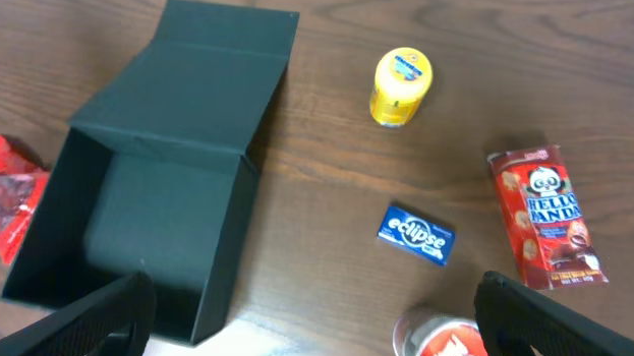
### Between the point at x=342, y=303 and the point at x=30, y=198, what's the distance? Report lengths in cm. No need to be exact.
roughly 37cm

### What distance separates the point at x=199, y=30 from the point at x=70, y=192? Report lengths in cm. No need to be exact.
roughly 27cm

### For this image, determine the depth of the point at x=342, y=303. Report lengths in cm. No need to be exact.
roughly 36cm

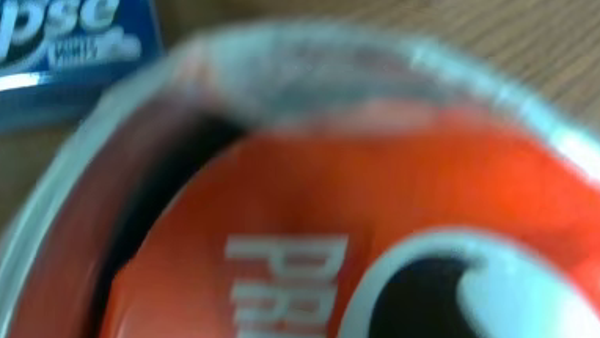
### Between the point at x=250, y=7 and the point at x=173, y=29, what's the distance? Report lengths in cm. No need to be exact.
roughly 3cm

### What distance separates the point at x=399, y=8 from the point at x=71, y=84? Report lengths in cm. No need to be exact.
roughly 11cm

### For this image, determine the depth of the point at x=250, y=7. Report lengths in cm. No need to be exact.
roughly 16cm

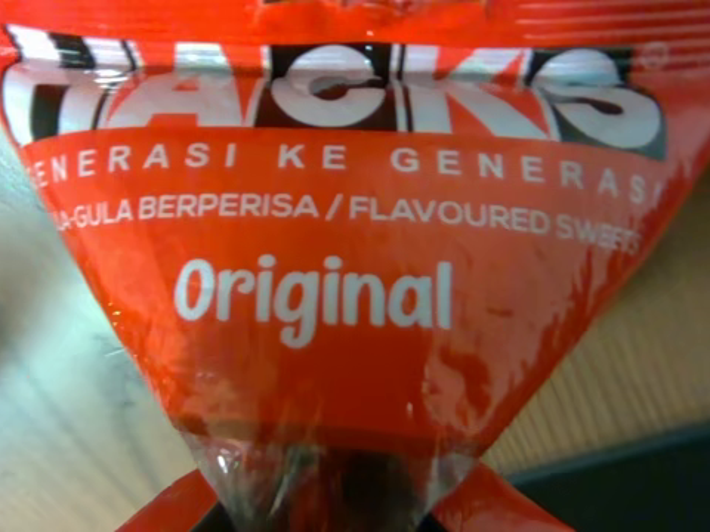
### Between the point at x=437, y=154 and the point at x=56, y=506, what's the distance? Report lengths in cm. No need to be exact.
roughly 22cm

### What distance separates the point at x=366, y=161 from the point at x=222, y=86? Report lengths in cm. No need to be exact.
roughly 4cm

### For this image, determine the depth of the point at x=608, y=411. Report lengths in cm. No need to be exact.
roughly 16cm

